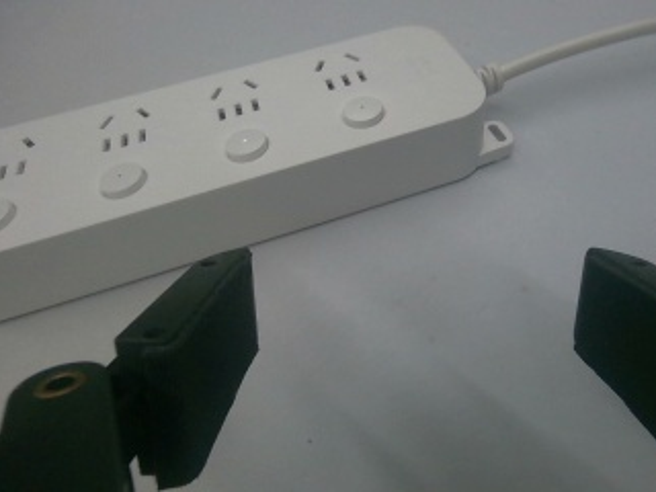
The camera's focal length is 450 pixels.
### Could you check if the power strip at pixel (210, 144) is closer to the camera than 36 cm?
Yes.

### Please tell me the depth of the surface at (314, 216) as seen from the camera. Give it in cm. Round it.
Maybe 17 cm.

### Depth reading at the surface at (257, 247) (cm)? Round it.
That's 17 cm.

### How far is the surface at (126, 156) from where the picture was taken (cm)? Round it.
Depth: 16 cm.

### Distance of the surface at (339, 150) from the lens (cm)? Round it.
It's roughly 15 cm from the lens.

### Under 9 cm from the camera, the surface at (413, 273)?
No.

